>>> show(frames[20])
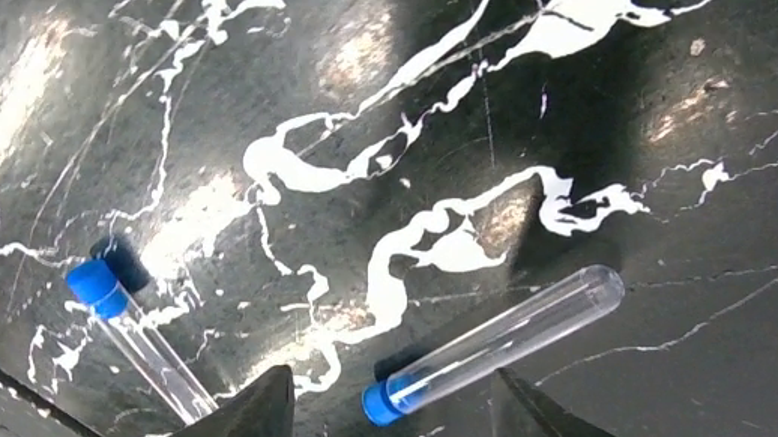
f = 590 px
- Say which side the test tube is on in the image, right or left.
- Right.
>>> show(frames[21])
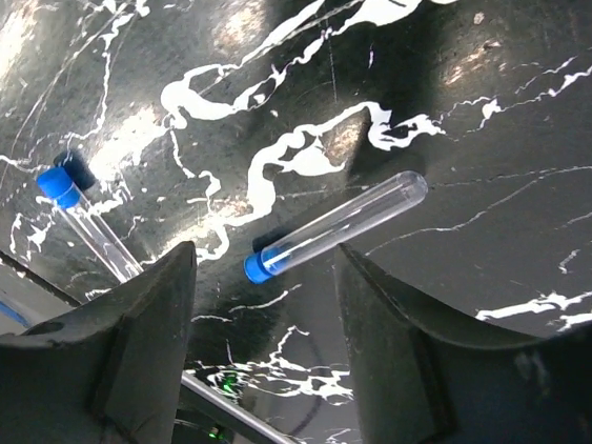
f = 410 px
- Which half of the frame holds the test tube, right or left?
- Right.
